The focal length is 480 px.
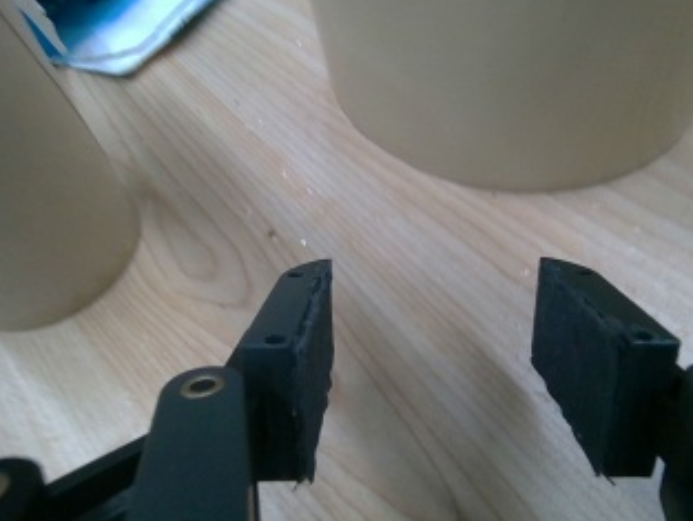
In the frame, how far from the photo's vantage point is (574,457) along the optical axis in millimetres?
103

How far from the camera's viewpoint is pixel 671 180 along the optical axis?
0.14 metres

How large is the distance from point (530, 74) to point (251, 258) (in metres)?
0.09

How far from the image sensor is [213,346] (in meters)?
0.13

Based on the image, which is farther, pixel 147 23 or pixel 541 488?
pixel 147 23

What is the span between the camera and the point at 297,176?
15.5cm

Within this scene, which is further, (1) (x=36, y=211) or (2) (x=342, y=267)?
(2) (x=342, y=267)

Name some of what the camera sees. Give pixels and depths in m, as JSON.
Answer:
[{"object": "cup", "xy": [14, 171], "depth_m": 0.105}]

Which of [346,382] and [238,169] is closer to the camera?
[346,382]

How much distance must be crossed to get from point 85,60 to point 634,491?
0.23 metres

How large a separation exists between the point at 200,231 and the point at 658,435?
126 millimetres

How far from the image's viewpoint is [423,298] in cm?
12.8

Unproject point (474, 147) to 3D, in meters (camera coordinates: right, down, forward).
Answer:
(0.036, -0.032, 0.132)

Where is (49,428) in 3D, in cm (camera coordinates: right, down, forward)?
(-7.1, 4.0, 12.2)

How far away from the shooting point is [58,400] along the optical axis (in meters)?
0.13

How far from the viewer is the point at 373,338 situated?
0.12m

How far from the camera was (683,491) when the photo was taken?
60 mm

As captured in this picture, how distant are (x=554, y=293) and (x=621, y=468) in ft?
0.10
